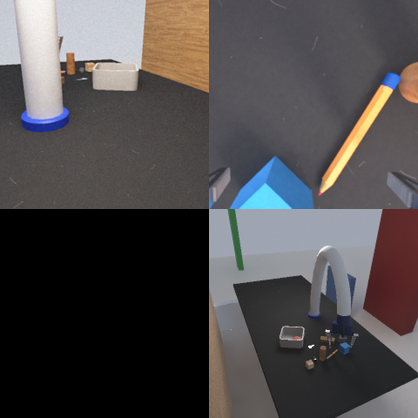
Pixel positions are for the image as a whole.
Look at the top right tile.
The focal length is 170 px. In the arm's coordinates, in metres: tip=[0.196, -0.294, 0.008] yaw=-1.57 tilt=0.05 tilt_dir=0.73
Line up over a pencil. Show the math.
Pencil: pixel (359, 130)
Where the gripper would land: (306, 155)
Gap right in the picture ≈ 0.040 m
Gap up in the picture ≈ 0.024 m
Picture right, in the arm's axes = (cos(yaw), sin(yaw)) = (cos(-1.57), sin(-1.57)) = (0.001, -1.000)
Picture up, in the arm's axes = (-sin(yaw), cos(yaw)) = (1.000, 0.001)
Move = gap right · picture right + gap up · picture up = 0.040 · (0.001, -1.000) + 0.024 · (1.000, 0.001) = (0.024, -0.040) m
New position = tip + move = (0.196, -0.294) + (0.024, -0.040) = (0.220, -0.334) m
Length of the move = √(0.024² + (-0.040)²) = 0.047 m
Lined up before moving (within 0.02 m)? 0.047 ≥ 0.02, so no
